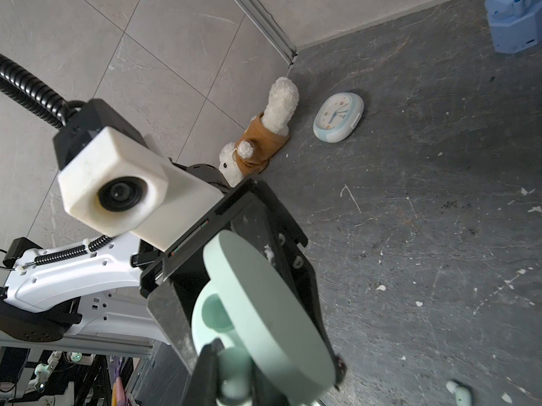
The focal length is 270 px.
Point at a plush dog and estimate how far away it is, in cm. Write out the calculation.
Position in the image: (244, 157)
Edge pixels: (249, 124), (280, 148)
Size in the image = √((280 - 249)² + (148 - 124)²) = 39 px
Physical size ≈ 9.5 cm
Depth = focal length × physical size / size in the image = 270 × 9.5 / 39 = 65.8 cm
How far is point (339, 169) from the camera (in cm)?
54.9
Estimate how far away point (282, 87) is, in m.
0.578
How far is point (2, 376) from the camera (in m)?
0.745
